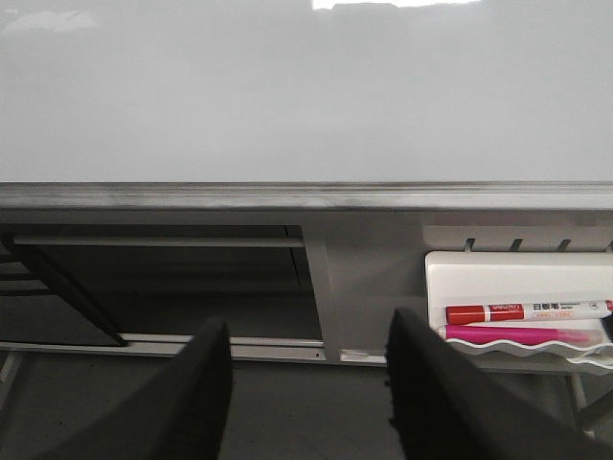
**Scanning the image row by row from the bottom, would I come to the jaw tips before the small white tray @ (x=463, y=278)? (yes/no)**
yes

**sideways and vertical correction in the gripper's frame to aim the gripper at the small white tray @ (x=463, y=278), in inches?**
6 to the right, 5 down

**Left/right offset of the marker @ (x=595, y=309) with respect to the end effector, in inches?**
10 to the right

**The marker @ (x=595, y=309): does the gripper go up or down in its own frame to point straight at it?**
down

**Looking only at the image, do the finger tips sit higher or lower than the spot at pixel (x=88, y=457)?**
higher

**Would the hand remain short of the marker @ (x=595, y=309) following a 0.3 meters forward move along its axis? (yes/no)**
no

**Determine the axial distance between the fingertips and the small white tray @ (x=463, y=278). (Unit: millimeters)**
283

